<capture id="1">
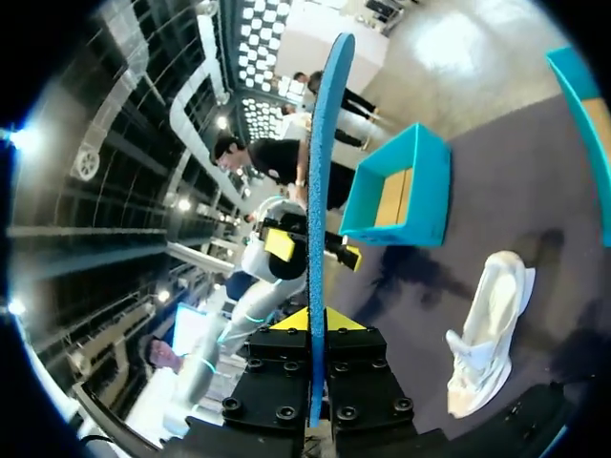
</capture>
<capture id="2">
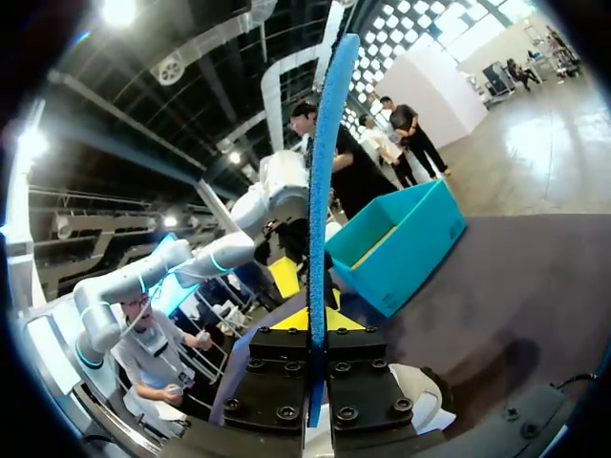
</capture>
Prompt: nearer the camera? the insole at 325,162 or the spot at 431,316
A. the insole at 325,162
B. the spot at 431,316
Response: A

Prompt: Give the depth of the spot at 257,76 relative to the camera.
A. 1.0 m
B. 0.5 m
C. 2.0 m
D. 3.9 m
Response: D

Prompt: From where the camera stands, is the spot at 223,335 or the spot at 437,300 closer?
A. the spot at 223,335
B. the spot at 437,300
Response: B

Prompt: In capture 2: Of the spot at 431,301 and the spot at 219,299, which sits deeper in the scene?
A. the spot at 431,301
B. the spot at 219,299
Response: B

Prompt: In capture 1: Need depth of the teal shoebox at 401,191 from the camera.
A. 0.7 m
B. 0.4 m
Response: A

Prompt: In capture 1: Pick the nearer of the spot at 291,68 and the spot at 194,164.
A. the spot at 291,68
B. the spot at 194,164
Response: A

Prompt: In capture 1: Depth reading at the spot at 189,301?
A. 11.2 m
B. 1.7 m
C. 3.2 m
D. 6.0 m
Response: D

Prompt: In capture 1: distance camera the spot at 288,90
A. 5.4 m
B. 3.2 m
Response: A

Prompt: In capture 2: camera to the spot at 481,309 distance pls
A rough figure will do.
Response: 0.2 m

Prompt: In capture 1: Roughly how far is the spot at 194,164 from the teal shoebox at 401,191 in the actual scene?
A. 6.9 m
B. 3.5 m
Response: A

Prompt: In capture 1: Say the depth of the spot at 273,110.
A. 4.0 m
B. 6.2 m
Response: B

